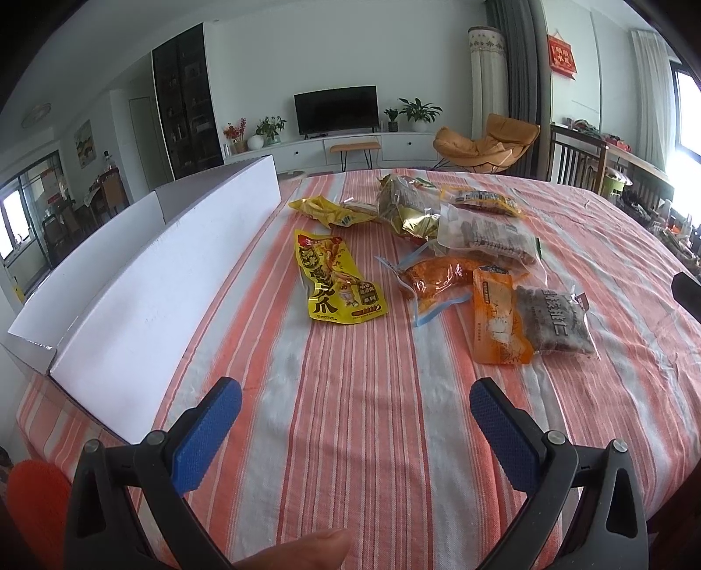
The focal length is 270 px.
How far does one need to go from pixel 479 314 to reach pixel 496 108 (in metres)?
2.820

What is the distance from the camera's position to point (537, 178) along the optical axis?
1926mm

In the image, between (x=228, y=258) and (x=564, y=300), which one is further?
(x=228, y=258)

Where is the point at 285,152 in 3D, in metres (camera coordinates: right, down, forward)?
(-0.724, -1.565, 2.477)

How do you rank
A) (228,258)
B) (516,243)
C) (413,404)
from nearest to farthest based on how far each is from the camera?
1. (413,404)
2. (516,243)
3. (228,258)

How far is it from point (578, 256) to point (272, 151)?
2927 mm

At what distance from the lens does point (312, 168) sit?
2.570 metres

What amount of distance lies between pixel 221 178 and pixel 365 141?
2.393 meters

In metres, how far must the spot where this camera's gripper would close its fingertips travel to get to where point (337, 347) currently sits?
0.076

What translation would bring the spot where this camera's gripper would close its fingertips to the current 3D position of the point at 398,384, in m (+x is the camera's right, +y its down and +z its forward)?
(0.030, 0.021, 0.045)

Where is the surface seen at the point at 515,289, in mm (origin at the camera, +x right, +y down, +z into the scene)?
(149, -11, 219)

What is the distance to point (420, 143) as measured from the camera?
235.7cm

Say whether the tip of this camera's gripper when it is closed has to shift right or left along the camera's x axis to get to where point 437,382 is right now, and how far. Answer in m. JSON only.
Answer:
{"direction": "right", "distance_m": 0.056}

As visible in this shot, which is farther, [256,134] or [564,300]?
[256,134]

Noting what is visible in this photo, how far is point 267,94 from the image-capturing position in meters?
2.156

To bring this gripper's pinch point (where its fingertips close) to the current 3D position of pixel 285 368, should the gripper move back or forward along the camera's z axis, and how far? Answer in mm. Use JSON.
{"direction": "forward", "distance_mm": 62}

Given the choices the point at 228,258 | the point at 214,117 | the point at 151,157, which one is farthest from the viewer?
the point at 151,157

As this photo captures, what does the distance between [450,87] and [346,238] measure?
9.656 ft

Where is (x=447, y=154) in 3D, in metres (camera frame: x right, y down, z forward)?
(0.676, -1.072, 1.684)

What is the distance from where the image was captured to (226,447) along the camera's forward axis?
0.144 metres

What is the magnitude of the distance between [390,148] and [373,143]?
213 mm

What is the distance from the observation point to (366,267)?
0.944 feet

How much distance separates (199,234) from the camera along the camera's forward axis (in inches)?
9.28

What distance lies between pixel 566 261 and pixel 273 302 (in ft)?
1.178

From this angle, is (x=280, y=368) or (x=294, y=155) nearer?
(x=280, y=368)

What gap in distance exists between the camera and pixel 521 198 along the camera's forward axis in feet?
1.453

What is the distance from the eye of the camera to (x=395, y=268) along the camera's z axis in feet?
0.829
